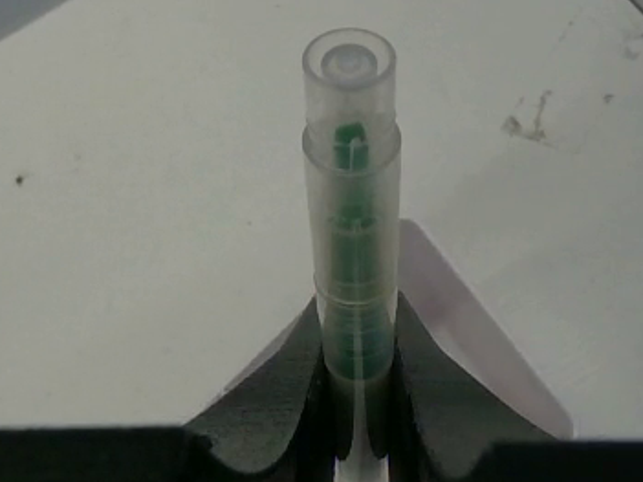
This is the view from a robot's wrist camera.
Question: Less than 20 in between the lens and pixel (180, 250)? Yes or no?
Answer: Yes

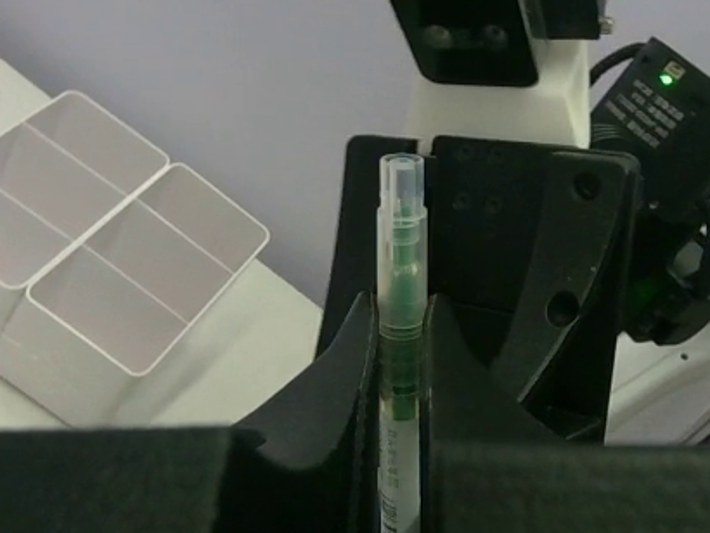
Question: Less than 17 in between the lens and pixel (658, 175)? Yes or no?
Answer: Yes

